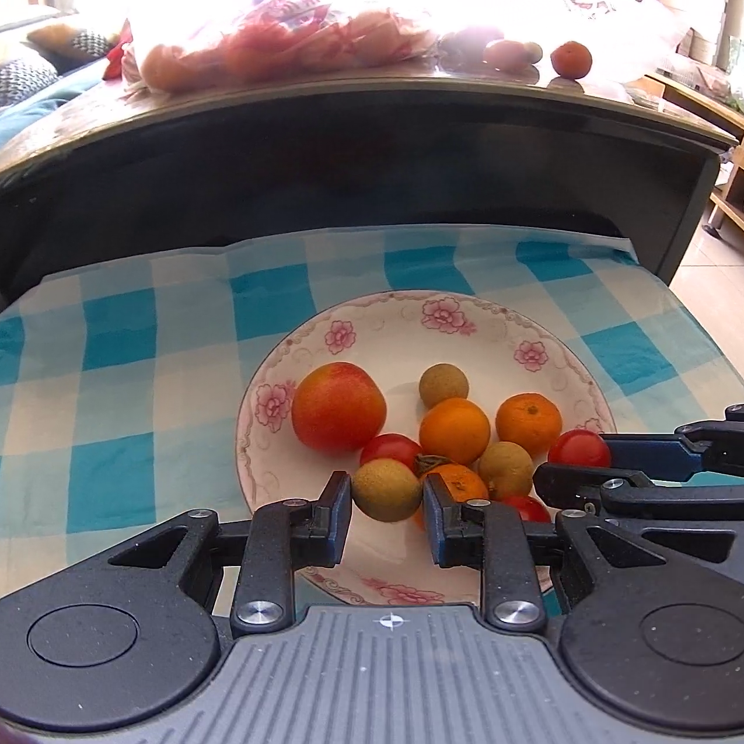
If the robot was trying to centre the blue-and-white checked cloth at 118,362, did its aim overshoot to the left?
no
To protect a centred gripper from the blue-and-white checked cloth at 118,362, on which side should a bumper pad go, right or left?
left
